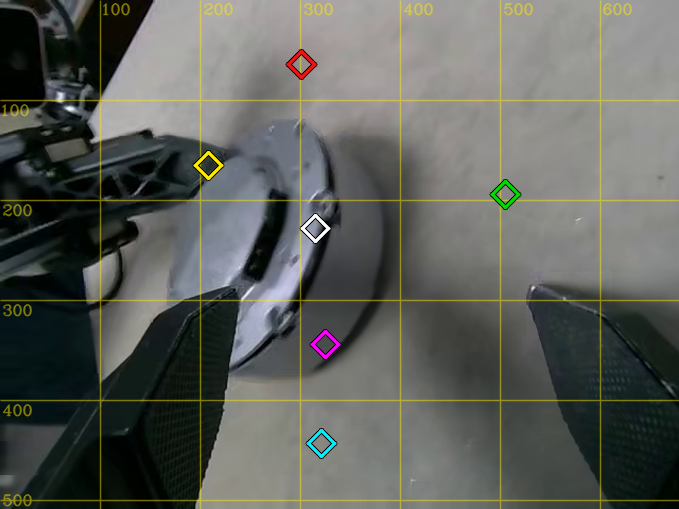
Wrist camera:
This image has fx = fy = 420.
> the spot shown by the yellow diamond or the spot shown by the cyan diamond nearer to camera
The spot shown by the cyan diamond sits closer.
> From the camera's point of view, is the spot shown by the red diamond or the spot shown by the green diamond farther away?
The spot shown by the red diamond sits farther back.
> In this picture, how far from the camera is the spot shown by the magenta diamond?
5 inches or so.
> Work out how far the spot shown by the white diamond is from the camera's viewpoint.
Estimated at 4 inches.
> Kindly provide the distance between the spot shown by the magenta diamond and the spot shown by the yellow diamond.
approx 3 inches
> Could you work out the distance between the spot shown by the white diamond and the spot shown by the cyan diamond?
I get 3 inches.
